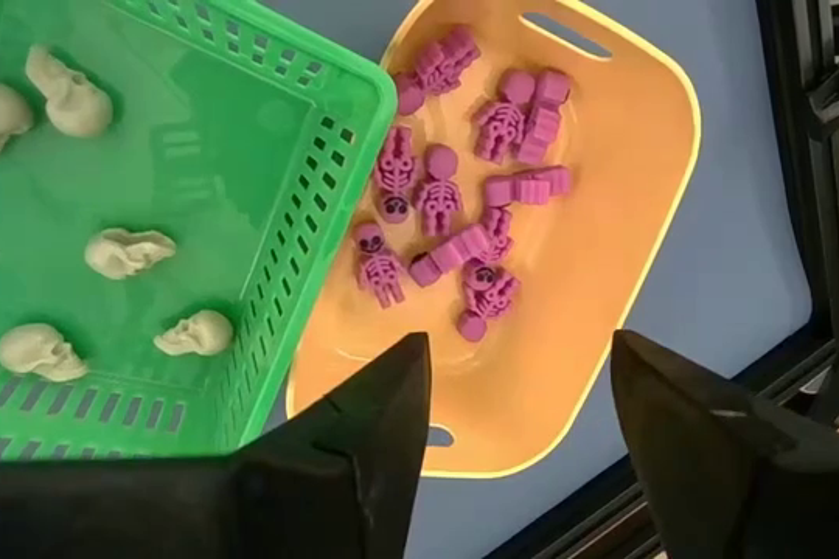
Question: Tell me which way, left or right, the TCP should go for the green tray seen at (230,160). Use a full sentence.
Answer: The side of the gripper that the green tray seen at (230,160) is on is the left.

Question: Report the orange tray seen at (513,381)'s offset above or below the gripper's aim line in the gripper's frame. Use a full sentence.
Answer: The gripper's vertical error to the orange tray seen at (513,381), expressed in its own frame, is 60 mm down.

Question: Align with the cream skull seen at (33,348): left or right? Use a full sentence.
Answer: The cream skull seen at (33,348) is positioned to the gripper's left.

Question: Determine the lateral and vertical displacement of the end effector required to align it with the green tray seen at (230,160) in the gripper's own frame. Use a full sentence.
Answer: The sideways and vertical offset from the gripper's axis to the green tray seen at (230,160) is 91 mm left and 33 mm up.

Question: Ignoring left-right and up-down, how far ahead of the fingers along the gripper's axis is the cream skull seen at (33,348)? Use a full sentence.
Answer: The along-axis distance from the fingertips to the cream skull seen at (33,348) works out to 45 mm.

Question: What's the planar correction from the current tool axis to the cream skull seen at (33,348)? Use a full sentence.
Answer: Aligning the claw with the cream skull seen at (33,348) in the gripper's own frame takes 148 mm left and 21 mm down.

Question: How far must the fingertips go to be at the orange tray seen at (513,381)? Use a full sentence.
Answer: From the fingertips, the distance to the orange tray seen at (513,381) comes to 109 mm.

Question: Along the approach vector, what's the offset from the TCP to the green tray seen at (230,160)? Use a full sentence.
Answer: The along-axis distance from the fingertips to the green tray seen at (230,160) works out to 78 mm.

